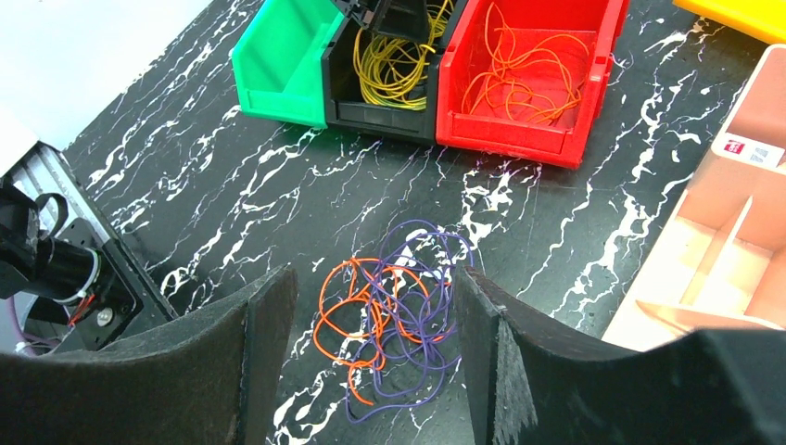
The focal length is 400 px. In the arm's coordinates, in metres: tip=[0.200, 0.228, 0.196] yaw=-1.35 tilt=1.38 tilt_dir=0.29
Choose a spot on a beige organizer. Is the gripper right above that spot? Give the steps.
Beige organizer: pixel (711, 278)
Spot straight below the gripper: (463, 359)
Offset right in the image ≈ 0.150 m
Offset up in the image ≈ 0.022 m
Image right, in the arm's axes = (cos(yaw), sin(yaw)) = (cos(-1.35), sin(-1.35)) = (0.219, -0.976)
Image up, in the arm's axes = (-sin(yaw), cos(yaw)) = (0.976, 0.219)
Move = offset right · image right + offset up · image up = 0.150 · (0.219, -0.976) + 0.022 · (0.976, 0.219) = (0.054, -0.142) m
Goal = tip + move = (0.200, 0.228) + (0.054, -0.142) = (0.254, 0.086) m
Distance to move = √(0.054² + (-0.142)²) = 0.152 m
Lined up (within 0.02 m)? 0.152 ≥ 0.02, so no
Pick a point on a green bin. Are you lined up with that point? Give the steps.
Green bin: pixel (285, 39)
Spot straight below the gripper: (463, 359)
Offset right in the image ≈ -0.168 m
Offset up in the image ≈ 0.369 m
Image right, in the arm's axes = (cos(yaw), sin(yaw)) = (cos(-1.35), sin(-1.35)) = (0.219, -0.976)
Image up, in the arm's axes = (-sin(yaw), cos(yaw)) = (0.976, 0.219)
Move = offset right · image right + offset up · image up = -0.168 · (0.219, -0.976) + 0.369 · (0.976, 0.219) = (0.323, 0.245) m
Goal = tip + move = (0.200, 0.228) + (0.323, 0.245) = (0.523, 0.473) m
Distance to move = √(0.323² + 0.245²) = 0.405 m
Lined up (within 0.02 m)? 0.405 ≥ 0.02, so no
